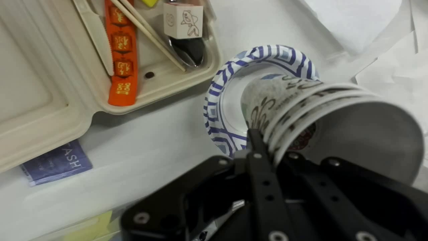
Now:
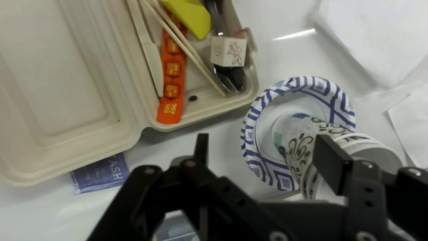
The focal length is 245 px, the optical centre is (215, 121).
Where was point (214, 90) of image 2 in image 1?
[172, 65]
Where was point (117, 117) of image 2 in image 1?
[65, 101]
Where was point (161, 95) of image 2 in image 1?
[111, 73]
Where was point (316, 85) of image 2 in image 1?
[281, 54]
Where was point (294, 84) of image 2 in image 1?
[257, 54]
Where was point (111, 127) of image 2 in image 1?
[59, 113]
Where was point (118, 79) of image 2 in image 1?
[55, 58]
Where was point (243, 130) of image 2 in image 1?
[205, 107]
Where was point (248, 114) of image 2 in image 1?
[209, 90]
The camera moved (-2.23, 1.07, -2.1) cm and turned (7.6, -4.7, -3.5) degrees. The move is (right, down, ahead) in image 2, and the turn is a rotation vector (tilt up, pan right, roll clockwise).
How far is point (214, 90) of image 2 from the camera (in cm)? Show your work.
In image 1: (172, 65)
Lens distortion: small
With the camera's turn undone = (172, 65) rotated by (-7.6, 4.7, 3.5) degrees = (196, 97)
Shift in x = 196 - 214 = -18 px
Pixels from centre = 196 - 215 = -19 px
Depth = (focal length * move right - pixels from centre * move ahead) / shift = (245 * (-2.23) - (-19) * (-2.1)) / (-18) = (-546.35 - 39.9) / (-18) = -586.25 / (-18) = 32.6 cm
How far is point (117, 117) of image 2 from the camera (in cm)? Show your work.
In image 1: (65, 101)
Lens distortion: small
With the camera's turn undone = (65, 101) rotated by (-7.6, 4.7, 3.5) degrees = (92, 126)
Shift in x = 92 - 117 = -25 px
Pixels from centre = 92 - 215 = -123 px
Depth = (focal length * move right - pixels from centre * move ahead) / shift = (245 * (-2.23) - (-123) * (-2.1)) / (-25) = (-546.35 - 258.3) / (-25) = -804.65 / (-25) = 32.2 cm
